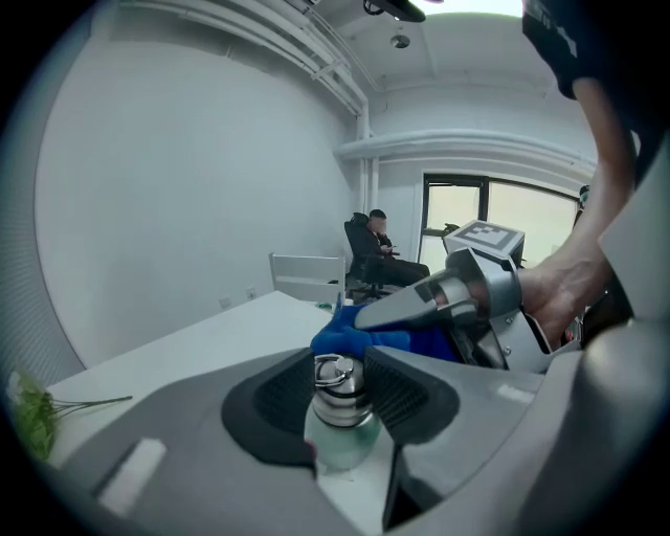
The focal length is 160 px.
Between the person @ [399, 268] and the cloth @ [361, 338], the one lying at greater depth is the person.
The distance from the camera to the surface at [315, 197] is 1.91 m.
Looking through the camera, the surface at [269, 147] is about 1.27 m away.
